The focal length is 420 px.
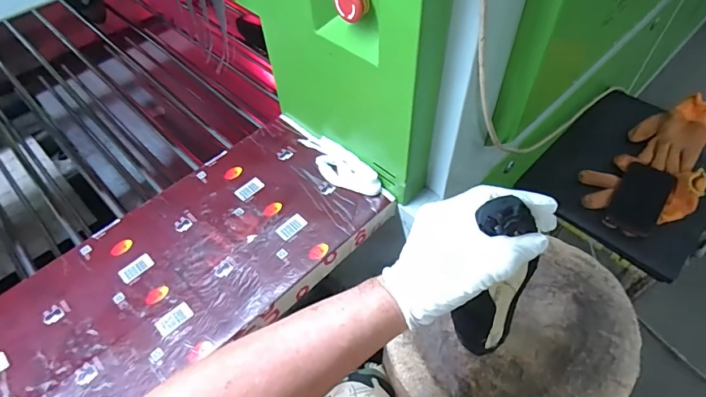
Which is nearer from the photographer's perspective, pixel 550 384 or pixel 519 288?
pixel 519 288

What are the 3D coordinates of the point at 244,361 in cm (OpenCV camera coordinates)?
(-7.8, 11.6, 30.1)

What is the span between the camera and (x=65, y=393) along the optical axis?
0.441m

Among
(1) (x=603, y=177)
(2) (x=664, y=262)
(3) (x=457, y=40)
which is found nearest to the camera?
(3) (x=457, y=40)

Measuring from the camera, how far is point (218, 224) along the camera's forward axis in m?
0.560

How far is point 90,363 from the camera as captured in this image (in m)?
0.458

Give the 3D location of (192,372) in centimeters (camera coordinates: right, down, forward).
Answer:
(-11.2, 12.1, 29.4)

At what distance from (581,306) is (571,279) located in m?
0.040

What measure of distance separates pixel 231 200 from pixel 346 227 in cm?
17.0

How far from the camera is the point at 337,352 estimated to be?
12.66 inches

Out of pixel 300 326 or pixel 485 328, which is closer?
pixel 300 326

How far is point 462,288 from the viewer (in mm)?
332

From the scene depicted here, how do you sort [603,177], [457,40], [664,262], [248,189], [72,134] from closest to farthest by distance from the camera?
[457,40]
[248,189]
[664,262]
[603,177]
[72,134]

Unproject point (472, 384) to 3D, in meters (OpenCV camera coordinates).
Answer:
(0.142, 0.221, 0.501)

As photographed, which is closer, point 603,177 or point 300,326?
point 300,326

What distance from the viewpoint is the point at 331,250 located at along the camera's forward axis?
0.532 meters

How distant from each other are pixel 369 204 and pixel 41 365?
1.374ft

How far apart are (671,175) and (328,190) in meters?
0.671

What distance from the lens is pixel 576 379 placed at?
19.44 inches

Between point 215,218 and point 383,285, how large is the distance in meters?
0.302

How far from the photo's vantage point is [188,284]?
0.510 meters

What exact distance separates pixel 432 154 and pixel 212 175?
31.8cm

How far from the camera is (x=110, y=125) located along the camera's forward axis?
113.5cm
